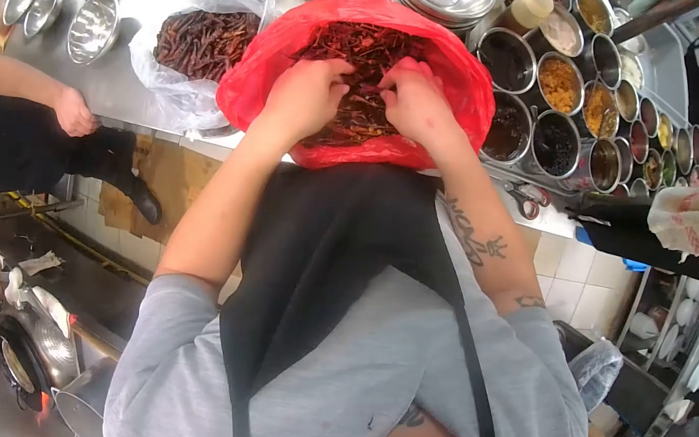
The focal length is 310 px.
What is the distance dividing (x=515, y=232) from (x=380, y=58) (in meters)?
0.311

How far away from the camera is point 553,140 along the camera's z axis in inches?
18.14

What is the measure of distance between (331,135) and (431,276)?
0.254 meters

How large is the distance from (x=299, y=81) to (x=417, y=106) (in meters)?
0.140

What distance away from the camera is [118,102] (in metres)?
0.491

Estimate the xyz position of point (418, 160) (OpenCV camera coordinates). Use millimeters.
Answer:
(93, -77, 408)

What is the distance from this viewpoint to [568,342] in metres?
1.124

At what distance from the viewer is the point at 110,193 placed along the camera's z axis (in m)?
1.233

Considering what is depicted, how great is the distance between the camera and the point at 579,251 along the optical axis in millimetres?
1421

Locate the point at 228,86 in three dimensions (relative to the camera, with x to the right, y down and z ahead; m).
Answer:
(-0.138, -0.149, 0.317)

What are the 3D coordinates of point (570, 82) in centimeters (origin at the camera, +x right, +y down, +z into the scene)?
(42.8, -24.2, 44.6)

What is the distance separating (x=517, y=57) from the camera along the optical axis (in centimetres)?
46.2

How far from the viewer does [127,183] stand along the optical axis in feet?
3.871

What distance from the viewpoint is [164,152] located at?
1.277 metres

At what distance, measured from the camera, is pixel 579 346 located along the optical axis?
1089 mm

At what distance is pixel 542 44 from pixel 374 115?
1.315ft

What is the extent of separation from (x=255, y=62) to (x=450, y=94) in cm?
30.2

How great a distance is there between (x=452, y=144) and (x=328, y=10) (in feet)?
0.713
